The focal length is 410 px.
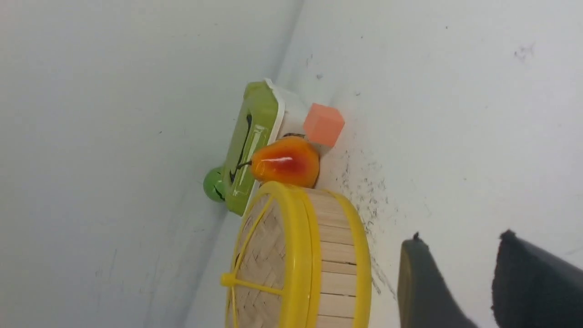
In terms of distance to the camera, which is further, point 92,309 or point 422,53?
point 92,309

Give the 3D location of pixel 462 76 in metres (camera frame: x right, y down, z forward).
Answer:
(0.129, -0.075, 0.328)

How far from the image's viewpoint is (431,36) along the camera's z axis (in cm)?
37.7

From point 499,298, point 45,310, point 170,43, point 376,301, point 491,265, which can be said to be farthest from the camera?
point 45,310

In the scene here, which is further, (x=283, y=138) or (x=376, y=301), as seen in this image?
(x=283, y=138)

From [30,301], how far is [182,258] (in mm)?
369

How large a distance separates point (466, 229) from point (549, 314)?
0.226 meters

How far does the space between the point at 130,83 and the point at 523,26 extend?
0.702 meters

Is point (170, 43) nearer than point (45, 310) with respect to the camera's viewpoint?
Yes

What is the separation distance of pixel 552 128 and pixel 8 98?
85.9cm

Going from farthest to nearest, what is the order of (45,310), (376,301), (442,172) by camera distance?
(45,310), (376,301), (442,172)

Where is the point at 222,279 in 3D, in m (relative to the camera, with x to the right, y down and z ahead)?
(-0.086, 0.121, 0.461)

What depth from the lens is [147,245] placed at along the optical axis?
1015 millimetres

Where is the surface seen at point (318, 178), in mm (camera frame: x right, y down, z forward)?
(24, 10, 550)

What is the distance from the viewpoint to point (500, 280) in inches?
4.19

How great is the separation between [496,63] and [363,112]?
0.598ft

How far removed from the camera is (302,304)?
35.9 centimetres

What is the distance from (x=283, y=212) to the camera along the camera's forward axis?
1.333 feet

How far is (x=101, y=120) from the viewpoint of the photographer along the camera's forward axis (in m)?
0.820

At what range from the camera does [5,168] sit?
0.823m

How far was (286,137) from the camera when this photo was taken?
54.9cm

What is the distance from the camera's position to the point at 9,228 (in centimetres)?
89.3

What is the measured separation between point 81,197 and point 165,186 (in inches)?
6.88
